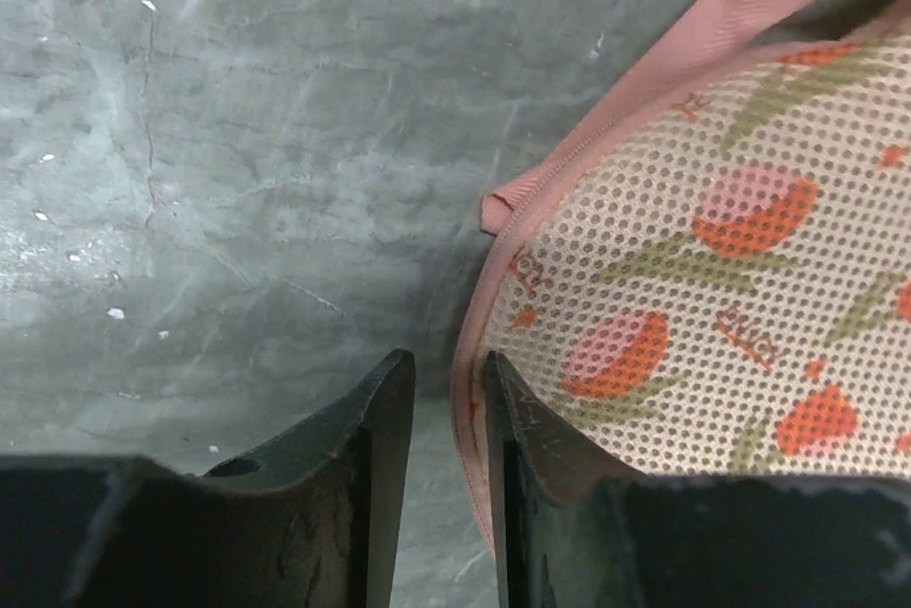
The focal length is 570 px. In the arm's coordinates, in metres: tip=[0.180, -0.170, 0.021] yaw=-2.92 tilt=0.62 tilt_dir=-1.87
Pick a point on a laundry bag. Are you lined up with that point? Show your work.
Laundry bag: pixel (755, 296)
Spot straight below the gripper: (433, 339)
Gap right in the image ~ 0.080 m
Gap up in the image ~ 0.016 m
Image right, in the arm's axes = (cos(yaw), sin(yaw)) = (cos(-2.92), sin(-2.92)) = (-0.976, -0.220)
Image up, in the arm's axes = (-sin(yaw), cos(yaw)) = (0.220, -0.976)
Move = gap right * image right + gap up * image up = 0.080 * (-0.976, -0.220) + 0.016 * (0.220, -0.976) = (-0.075, -0.033) m
Target = tip + move = (0.180, -0.170) + (-0.075, -0.033) = (0.105, -0.203) m
Length of the move = sqrt((-0.075)**2 + (-0.033)**2) = 0.082 m
Lined up (within 0.02 m)? 0.082 >= 0.02, so no
